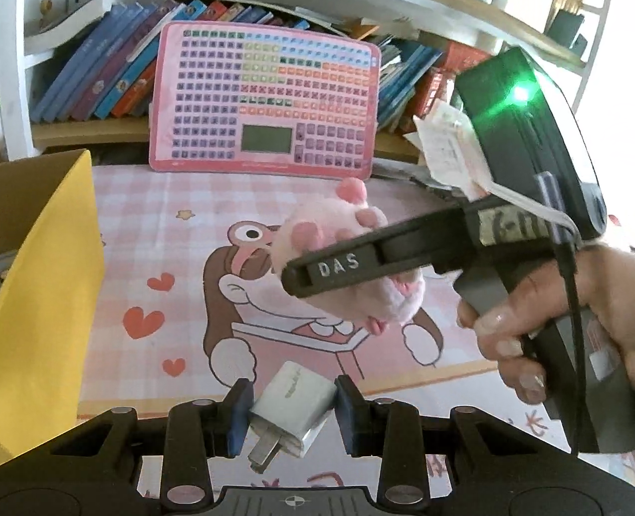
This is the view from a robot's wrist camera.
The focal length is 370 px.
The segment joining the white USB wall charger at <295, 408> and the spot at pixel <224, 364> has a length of 5.8 in.
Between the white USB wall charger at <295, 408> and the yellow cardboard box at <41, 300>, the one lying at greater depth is the yellow cardboard box.
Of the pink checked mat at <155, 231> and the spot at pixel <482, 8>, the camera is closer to the pink checked mat at <155, 231>.
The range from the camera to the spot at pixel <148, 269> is 12.4 in.
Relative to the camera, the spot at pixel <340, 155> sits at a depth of 20.8 in.
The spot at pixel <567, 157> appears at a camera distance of 4.2 in.
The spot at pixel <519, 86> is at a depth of 4.4 in.
